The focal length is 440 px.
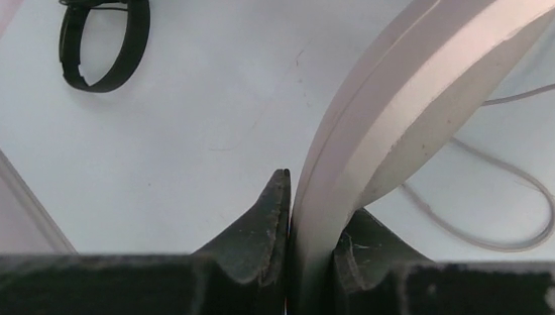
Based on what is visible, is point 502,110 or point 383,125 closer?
point 383,125

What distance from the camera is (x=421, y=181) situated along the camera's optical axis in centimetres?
39.7

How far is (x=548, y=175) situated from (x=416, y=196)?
11.4cm

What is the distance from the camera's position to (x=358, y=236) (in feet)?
0.291

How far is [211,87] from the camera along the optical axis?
1.618 feet

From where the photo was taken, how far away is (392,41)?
3.60 inches

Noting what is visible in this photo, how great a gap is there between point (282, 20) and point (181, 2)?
0.442 feet

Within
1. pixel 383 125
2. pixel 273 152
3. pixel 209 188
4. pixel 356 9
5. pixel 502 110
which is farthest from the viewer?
pixel 209 188

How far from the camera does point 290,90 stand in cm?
45.2

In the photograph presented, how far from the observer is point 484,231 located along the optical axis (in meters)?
0.374

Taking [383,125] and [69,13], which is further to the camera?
[69,13]

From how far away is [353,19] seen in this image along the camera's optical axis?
42.1 cm

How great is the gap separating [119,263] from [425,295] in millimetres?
24

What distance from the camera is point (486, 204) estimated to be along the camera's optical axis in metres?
0.373

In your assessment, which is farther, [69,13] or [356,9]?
[69,13]

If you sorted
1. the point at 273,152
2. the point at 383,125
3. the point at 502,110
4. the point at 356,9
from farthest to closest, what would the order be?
the point at 273,152
the point at 356,9
the point at 502,110
the point at 383,125

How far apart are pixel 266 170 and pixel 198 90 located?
12.5 centimetres

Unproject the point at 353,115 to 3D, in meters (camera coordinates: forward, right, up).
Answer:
(0.088, 0.016, 0.009)

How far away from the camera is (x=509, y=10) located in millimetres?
69

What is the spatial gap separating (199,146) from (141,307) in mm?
474

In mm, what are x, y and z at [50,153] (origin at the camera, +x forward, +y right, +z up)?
(602, -298, 6)

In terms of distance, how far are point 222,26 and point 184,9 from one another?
58mm

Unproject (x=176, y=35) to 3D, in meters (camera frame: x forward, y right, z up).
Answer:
(0.513, -0.118, 0.143)
